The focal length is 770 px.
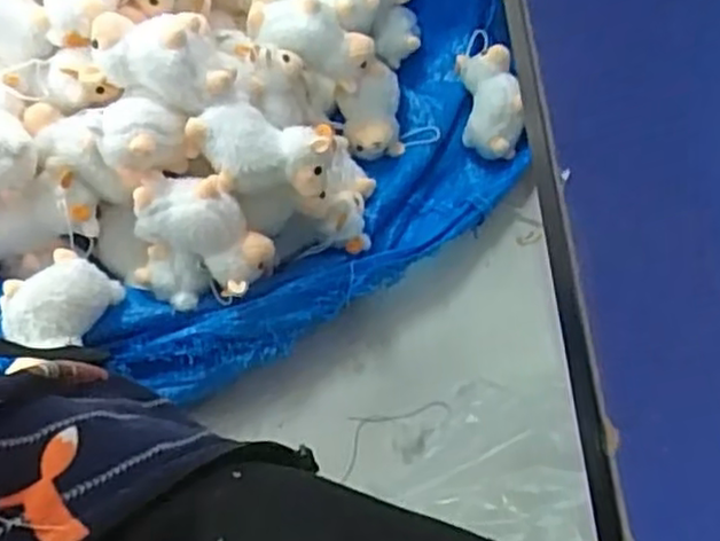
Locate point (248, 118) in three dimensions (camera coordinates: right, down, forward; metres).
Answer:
(-0.096, -0.131, 0.663)

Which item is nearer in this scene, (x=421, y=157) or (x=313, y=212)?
(x=313, y=212)

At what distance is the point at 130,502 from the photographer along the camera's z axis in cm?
31.3

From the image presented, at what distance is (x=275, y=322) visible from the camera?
0.694 meters

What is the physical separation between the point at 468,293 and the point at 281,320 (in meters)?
0.218

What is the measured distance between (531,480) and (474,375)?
15.4 cm

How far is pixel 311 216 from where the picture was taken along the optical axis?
2.408ft

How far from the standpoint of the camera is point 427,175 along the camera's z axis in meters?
0.845

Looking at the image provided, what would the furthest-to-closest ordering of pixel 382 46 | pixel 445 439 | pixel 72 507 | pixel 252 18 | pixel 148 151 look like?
1. pixel 382 46
2. pixel 252 18
3. pixel 445 439
4. pixel 148 151
5. pixel 72 507

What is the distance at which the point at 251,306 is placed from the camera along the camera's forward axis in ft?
2.257

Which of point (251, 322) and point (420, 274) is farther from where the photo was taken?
point (420, 274)

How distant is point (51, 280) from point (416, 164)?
39.7 centimetres

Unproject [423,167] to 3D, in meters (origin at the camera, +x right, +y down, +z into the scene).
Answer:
(0.070, -0.112, 0.842)

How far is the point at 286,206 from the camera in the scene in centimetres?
70.0

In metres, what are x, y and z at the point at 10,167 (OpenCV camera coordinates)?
(-0.289, -0.085, 0.639)

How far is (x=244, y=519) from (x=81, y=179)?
0.453 meters

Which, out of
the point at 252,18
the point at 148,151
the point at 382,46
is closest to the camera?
the point at 148,151

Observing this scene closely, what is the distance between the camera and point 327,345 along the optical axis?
2.569 feet

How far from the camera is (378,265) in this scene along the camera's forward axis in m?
0.732

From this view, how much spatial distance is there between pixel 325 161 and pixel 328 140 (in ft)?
0.063

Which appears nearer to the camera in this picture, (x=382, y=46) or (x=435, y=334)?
(x=435, y=334)

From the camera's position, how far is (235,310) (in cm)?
68.7

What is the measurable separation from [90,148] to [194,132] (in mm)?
95
